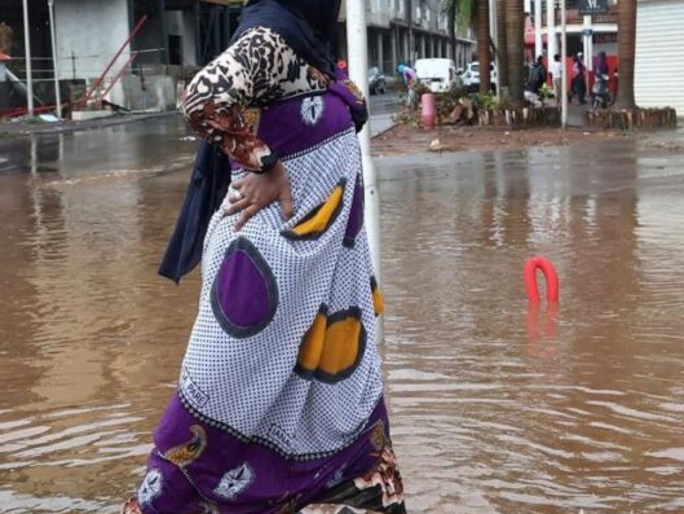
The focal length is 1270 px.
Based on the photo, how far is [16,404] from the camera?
5.75 metres

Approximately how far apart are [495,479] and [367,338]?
1.29 m

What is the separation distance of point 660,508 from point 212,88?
2.10 metres

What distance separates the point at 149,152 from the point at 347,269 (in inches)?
930

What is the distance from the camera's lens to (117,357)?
262 inches

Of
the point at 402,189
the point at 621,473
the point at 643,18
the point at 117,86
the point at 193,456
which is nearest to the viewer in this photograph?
the point at 193,456

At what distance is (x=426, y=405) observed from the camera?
5.47 m

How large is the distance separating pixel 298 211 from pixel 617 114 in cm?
2383

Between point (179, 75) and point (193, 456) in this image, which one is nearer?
point (193, 456)

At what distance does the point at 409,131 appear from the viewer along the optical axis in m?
28.4

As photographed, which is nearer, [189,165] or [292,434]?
[292,434]

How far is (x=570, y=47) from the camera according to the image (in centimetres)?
6513

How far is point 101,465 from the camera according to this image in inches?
187

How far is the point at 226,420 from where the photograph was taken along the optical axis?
3169 millimetres

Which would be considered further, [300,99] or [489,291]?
[489,291]

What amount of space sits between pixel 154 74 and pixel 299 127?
50.5 meters

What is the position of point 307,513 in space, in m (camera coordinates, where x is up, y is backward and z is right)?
(-0.70, -3.46, -0.09)

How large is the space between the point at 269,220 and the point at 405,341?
149 inches

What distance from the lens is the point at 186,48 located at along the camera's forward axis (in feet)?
201

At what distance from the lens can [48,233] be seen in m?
12.7

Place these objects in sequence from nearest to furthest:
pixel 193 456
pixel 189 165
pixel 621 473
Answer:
1. pixel 193 456
2. pixel 621 473
3. pixel 189 165

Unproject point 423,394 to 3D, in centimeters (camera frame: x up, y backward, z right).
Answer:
(-61, -568, 37)

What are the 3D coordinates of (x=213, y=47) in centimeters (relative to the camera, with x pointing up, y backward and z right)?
(1048, -6370, -639)
